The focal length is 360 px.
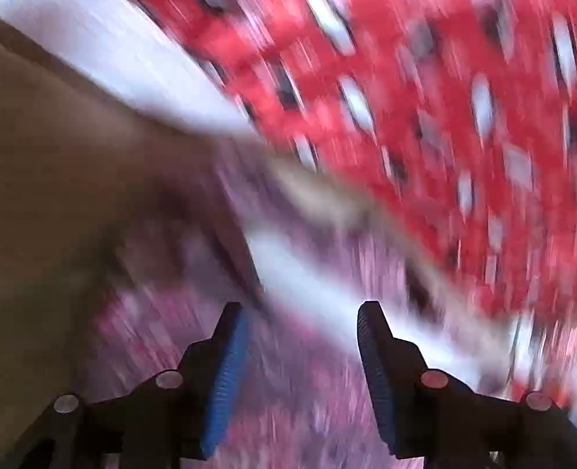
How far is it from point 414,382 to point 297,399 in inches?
4.97

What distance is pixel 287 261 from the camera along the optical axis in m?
0.202

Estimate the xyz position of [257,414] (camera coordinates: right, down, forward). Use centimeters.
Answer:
(-1.7, 9.2, 16.7)

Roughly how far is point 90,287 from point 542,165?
0.331 meters

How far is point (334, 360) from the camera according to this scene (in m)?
0.213

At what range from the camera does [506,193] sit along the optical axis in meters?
0.293

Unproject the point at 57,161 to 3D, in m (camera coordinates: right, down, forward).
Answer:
(-0.097, -0.029, 0.126)

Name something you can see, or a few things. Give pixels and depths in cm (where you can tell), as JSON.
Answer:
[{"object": "white band", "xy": [315, 280]}, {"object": "white cloth", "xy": [60, 2], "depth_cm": 16.0}, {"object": "small pink-and-purple floral garment", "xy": [298, 449], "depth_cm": 17.9}]

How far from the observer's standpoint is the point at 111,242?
5.46 inches

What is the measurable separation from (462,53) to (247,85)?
16.1cm

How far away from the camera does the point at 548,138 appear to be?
223mm

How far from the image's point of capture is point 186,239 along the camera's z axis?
163mm

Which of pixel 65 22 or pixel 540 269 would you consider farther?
pixel 540 269

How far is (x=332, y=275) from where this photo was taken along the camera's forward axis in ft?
0.746

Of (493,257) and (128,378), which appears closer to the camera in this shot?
(128,378)

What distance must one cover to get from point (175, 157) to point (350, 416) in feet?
0.623

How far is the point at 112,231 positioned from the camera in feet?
0.459

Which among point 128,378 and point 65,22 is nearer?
point 128,378
